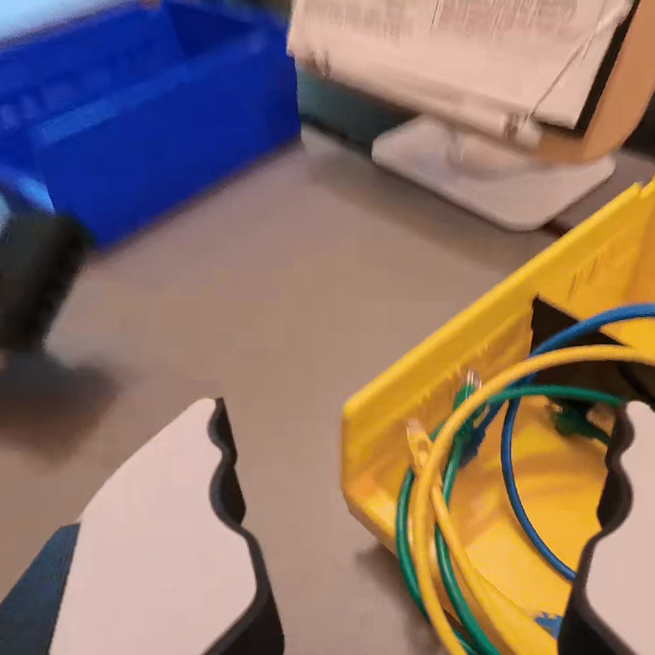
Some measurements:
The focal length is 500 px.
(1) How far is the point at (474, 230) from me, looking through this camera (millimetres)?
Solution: 476 mm, roughly.
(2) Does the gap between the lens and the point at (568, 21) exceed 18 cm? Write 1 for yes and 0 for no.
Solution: 1
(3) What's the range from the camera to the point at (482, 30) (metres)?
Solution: 0.399 m, roughly.
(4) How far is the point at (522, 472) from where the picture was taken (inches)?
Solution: The camera is 11.2 in from the point at (522, 472).
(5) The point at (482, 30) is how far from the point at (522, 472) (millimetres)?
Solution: The distance is about 321 mm.
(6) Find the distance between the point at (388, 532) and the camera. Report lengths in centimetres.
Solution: 22.7 cm or so.
